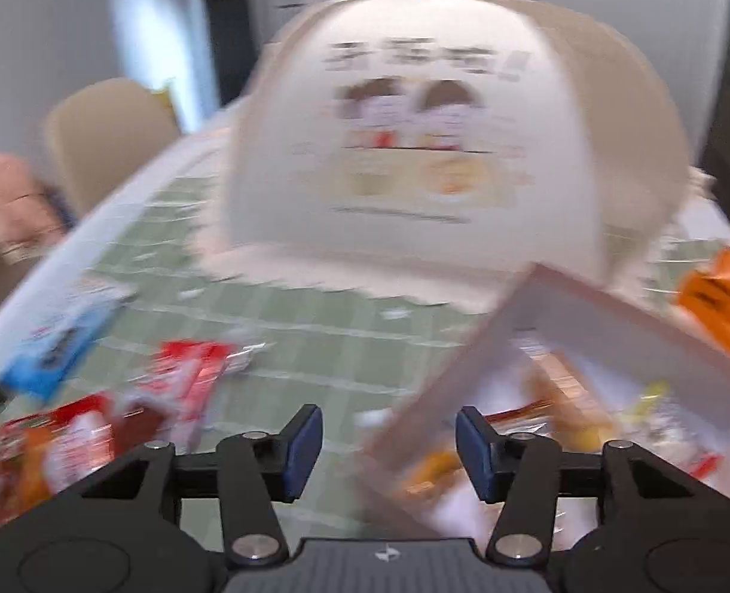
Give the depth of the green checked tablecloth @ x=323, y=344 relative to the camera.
33.9 centimetres

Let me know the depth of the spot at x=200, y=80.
276.3 centimetres

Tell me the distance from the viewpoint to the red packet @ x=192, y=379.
30.0 centimetres

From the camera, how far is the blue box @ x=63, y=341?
34.0 centimetres

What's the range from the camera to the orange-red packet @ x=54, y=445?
25.2 centimetres

